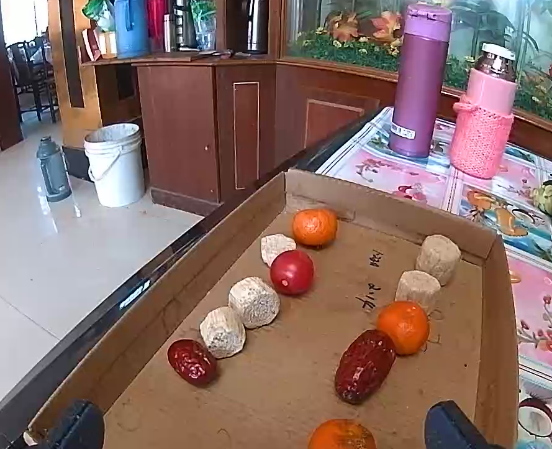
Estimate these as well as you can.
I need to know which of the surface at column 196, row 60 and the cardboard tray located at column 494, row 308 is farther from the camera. The surface at column 196, row 60 is further.
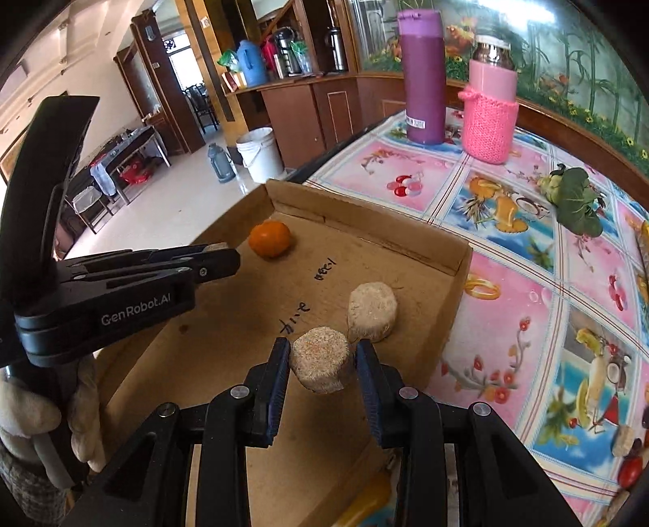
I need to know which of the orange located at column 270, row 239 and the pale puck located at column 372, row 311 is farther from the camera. The orange is further.
